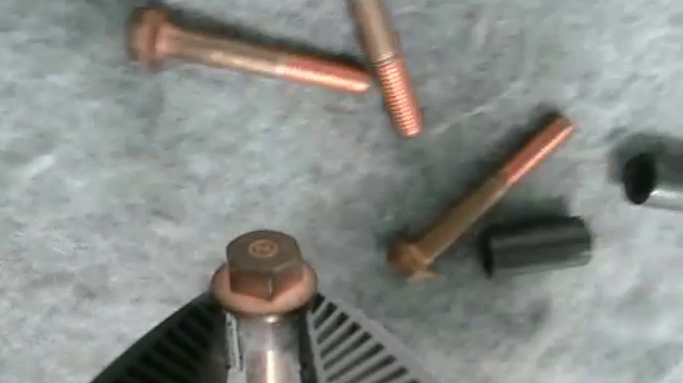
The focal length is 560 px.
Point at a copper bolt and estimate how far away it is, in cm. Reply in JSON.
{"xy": [411, 255], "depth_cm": 19.4}
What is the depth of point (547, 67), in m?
0.180
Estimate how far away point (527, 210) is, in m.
0.200
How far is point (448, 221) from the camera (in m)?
0.193
